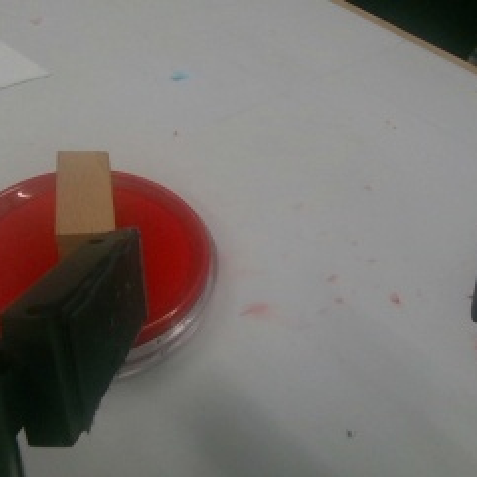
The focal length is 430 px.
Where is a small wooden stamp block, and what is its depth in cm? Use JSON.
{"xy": [82, 193], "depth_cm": 12.0}
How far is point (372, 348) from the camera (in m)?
0.156
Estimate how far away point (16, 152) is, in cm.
17.9
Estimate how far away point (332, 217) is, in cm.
20.2
